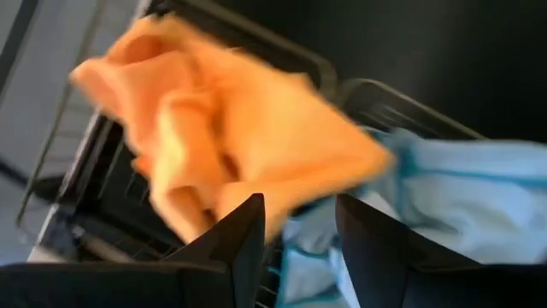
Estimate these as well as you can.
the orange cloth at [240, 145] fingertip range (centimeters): 14
